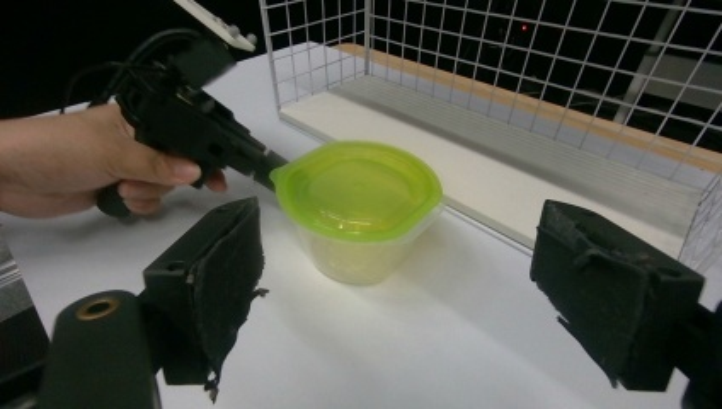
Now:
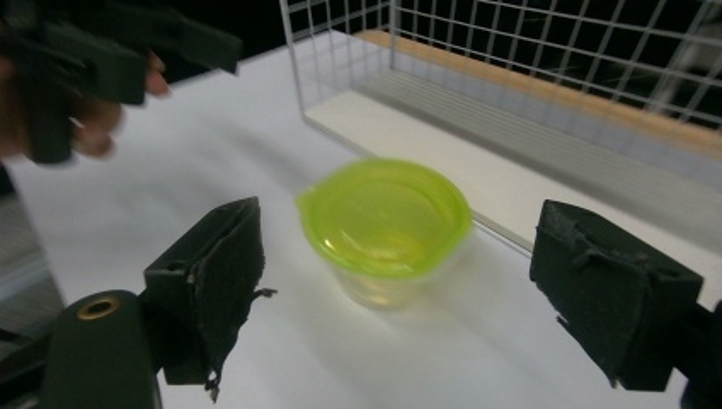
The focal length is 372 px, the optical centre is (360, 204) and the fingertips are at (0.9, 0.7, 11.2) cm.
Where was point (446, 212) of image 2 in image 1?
[419, 187]
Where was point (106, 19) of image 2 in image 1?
out of view
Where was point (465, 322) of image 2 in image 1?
[441, 298]
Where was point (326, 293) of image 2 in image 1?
[300, 270]
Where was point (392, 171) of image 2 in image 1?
[366, 152]
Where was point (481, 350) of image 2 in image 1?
[457, 323]
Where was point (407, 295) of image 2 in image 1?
[382, 271]
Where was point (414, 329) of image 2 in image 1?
[391, 305]
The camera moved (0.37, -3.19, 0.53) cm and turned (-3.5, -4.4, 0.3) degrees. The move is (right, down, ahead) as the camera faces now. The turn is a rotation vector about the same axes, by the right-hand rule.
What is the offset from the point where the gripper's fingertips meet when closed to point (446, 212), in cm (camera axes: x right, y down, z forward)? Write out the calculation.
In image 1: (419, 187)
Lens distortion: small
With the camera's turn undone = (419, 187) rotated by (3.5, 4.4, -0.3) degrees = (449, 163)
Parallax in y = 163 - 212 = -49 px
Pixels from centre = 163 - 204 = -41 px
Depth = (focal length × move down - pixels from centre × move ahead) / parallax = (372 × (-3.19) - (-41) × 0.53) / (-49) = (-1186.68 - (-21.73)) / (-49) = -1164.95 / (-49) = 23.8 cm
Right of the camera = (x - centre x) × depth / focal length = (446 - 360) × 23.8 / 372 = 5.5 cm
Down from the camera = (y - centre y) × depth / focal length = (212 - 204) × 23.8 / 372 = 0.5 cm
Offset = (right, down, depth) - fingertips = (5.5, 0.5, 23.8) - (0.9, 0.7, 11.2) = (4.6, -0.2, 12.6) cm
Is that point where the fingertips would close? no
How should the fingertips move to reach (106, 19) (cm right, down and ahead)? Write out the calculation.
In image 1: out of view, so can't triangulate
Estimated depth ≈ 21.4 cm
Right of the camera ≈ -14.8 cm
Down from the camera ≈ -10.8 cm
Offset = (right, down, depth) - fingertips = (-14.8, -10.8, 21.4) - (0.9, 0.7, 11.2) = (-15.7, -11.5, 10.2) cm
Is that point where the fingertips would close? no
